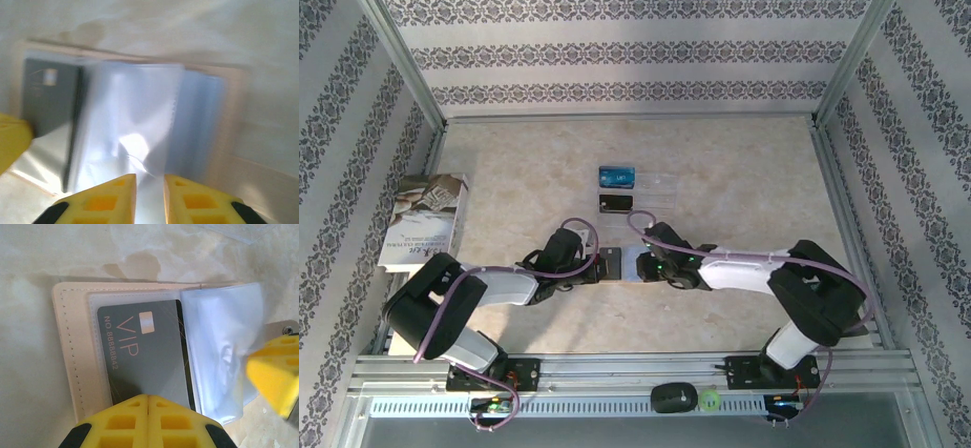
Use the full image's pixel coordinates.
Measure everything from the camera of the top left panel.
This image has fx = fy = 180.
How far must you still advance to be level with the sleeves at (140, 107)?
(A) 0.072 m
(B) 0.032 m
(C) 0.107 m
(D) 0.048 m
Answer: (B) 0.032 m
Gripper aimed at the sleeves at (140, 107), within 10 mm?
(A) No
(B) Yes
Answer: (A) No
